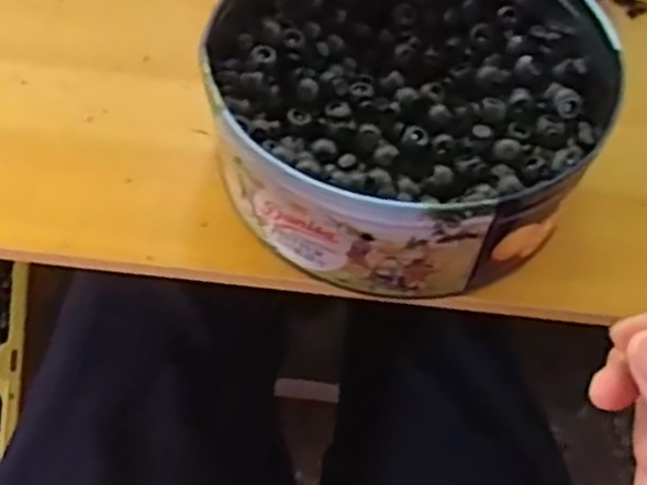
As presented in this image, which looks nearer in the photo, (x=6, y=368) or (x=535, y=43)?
(x=535, y=43)

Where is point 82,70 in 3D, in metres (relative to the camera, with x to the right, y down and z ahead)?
(-0.137, -0.098, 0.472)

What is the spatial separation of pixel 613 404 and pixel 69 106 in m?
0.315

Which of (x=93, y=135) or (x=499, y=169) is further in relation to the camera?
(x=93, y=135)

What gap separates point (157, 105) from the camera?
0.461m

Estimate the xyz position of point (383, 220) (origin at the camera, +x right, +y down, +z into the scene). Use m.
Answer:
(0.026, -0.010, 0.360)

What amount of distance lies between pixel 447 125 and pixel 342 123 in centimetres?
5.4

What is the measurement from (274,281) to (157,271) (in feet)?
0.188

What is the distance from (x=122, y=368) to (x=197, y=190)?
125 millimetres

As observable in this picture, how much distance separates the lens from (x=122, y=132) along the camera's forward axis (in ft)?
1.483

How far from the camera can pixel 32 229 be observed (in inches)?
16.44

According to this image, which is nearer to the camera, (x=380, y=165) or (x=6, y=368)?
(x=380, y=165)

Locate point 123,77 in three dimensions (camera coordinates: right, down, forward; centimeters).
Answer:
(-11.3, -9.3, 46.9)

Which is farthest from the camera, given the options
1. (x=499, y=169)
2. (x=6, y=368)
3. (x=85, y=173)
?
(x=6, y=368)

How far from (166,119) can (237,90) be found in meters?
0.059

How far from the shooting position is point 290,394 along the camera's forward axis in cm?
84.6

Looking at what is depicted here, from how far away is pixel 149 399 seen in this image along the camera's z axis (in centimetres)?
47.8

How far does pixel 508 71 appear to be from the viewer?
1.463 ft

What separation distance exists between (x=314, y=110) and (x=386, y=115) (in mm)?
37

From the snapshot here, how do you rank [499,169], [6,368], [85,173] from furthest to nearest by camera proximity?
1. [6,368]
2. [85,173]
3. [499,169]

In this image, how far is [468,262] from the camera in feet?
1.279

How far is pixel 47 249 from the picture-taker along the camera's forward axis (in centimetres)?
41.4

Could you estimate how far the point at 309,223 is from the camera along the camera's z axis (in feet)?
1.236
